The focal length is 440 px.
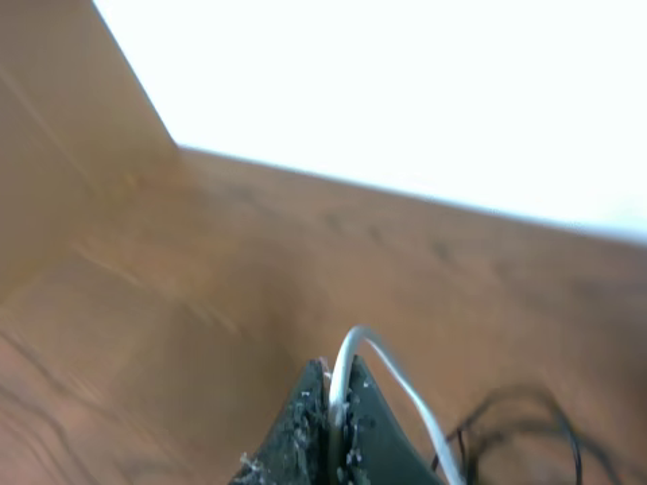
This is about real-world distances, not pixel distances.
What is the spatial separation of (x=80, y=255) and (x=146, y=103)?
381 millimetres

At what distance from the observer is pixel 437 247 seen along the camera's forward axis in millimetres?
663

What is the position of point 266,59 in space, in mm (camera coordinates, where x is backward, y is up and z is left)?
(-714, 300, 94)

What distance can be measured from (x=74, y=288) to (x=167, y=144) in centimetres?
42.3

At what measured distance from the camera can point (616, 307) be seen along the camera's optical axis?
21.05 inches

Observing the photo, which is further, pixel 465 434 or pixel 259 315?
pixel 259 315

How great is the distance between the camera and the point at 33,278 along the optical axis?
855 mm

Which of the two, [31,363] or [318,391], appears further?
[31,363]

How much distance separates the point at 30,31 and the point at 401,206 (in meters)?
0.738

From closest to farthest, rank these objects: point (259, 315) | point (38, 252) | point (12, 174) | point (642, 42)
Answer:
1. point (642, 42)
2. point (259, 315)
3. point (12, 174)
4. point (38, 252)

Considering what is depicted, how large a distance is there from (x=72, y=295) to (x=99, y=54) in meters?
0.494

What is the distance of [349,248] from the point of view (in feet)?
2.310

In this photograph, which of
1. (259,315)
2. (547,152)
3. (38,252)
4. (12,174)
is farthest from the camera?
(38,252)

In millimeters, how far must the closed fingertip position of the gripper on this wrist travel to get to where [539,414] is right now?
478

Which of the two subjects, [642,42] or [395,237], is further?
[395,237]

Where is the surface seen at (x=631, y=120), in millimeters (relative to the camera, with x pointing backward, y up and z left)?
(-492, 139, -350)

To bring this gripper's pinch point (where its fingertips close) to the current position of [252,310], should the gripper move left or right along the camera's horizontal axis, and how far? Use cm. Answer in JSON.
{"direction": "left", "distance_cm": 10.8}

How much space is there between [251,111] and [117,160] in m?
0.370

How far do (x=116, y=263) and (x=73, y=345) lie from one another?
0.562 feet

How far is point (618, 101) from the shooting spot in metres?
0.485

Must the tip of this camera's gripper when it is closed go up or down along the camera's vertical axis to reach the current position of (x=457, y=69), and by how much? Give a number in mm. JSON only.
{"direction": "up", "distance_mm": 255}

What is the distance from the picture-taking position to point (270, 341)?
0.626 metres

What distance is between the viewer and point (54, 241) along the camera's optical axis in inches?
35.59

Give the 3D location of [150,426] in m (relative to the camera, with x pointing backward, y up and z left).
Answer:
(-0.585, -0.247, 0.232)

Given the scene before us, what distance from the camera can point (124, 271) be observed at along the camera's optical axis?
2.636 ft

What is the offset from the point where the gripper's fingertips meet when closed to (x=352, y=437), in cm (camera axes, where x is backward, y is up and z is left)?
(3.2, 0.6, -0.4)

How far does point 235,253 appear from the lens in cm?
76.2
